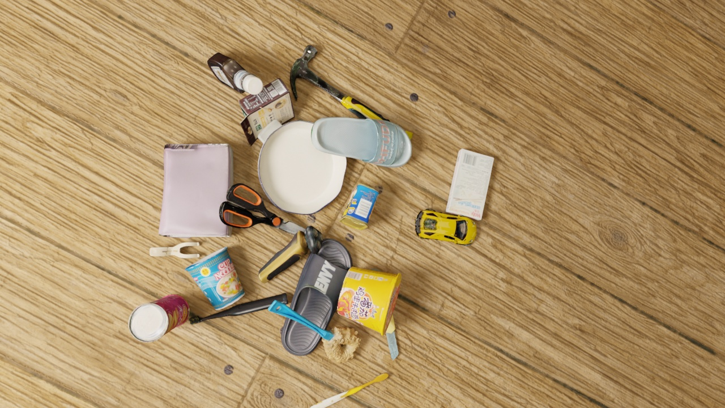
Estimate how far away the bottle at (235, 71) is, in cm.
110.1
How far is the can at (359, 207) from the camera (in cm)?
115.9
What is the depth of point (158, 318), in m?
0.98
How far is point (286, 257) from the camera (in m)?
1.11
